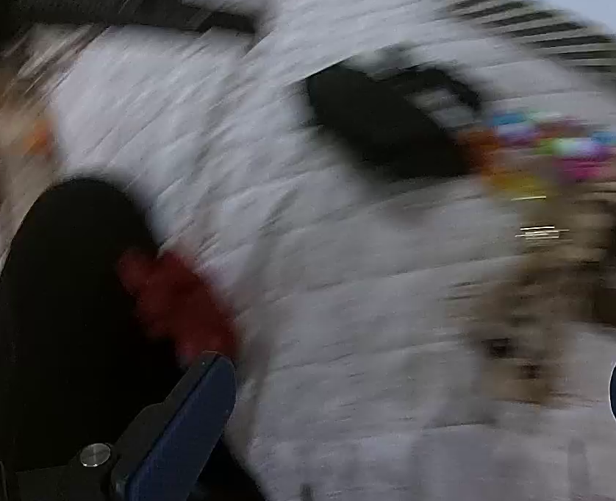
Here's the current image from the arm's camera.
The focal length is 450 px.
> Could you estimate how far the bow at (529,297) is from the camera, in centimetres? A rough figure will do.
The camera is separated from the bow at (529,297) by 14 centimetres.
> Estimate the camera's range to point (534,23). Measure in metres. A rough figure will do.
Point (534,23) appears at a camera distance of 0.23 metres.
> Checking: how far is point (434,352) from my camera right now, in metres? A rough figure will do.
The distance from the camera to point (434,352) is 0.17 metres.
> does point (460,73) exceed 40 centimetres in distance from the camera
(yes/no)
no
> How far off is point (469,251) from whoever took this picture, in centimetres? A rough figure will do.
Point (469,251) has a depth from the camera of 19 centimetres.
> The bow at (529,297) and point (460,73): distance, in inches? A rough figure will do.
The direct distance between the bow at (529,297) and point (460,73) works out to 6 inches.
